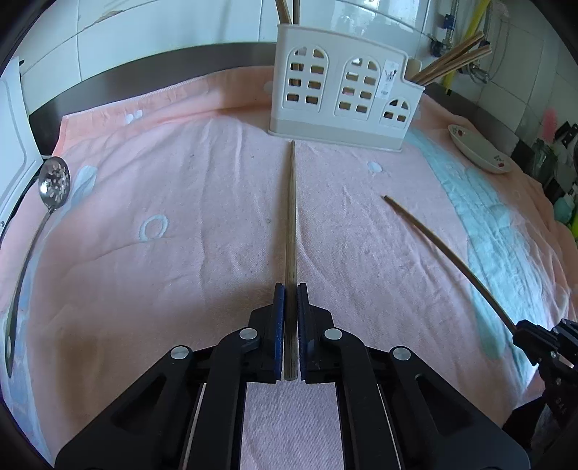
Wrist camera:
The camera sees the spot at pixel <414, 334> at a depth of 12.0cm.
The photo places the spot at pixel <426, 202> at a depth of 21.3cm.
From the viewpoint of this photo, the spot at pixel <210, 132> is 24.9cm away.
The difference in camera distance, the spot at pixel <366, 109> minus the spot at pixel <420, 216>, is 3.3cm.
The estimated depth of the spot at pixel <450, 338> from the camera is 11.7cm.
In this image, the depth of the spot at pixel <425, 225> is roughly 18.6cm.
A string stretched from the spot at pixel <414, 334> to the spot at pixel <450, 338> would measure 3.5cm.
